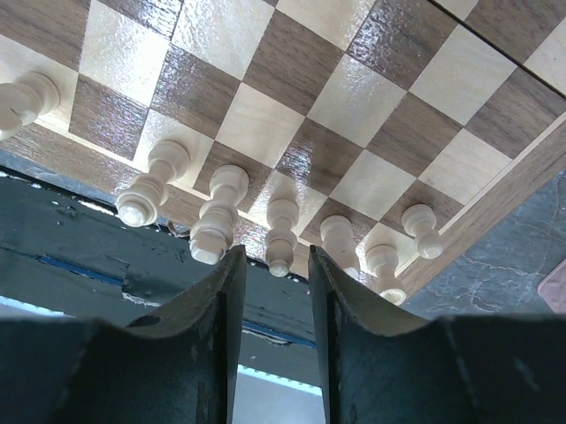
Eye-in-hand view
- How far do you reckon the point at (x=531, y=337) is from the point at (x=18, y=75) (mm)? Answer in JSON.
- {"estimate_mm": 188}
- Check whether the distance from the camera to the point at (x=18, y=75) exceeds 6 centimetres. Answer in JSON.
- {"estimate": true}
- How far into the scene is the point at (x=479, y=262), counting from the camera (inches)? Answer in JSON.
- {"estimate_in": 8.9}
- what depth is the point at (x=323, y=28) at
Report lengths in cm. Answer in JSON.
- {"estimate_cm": 12.9}
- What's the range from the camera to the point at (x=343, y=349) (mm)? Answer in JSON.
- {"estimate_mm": 84}
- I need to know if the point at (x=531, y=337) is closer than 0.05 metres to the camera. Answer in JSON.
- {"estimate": true}
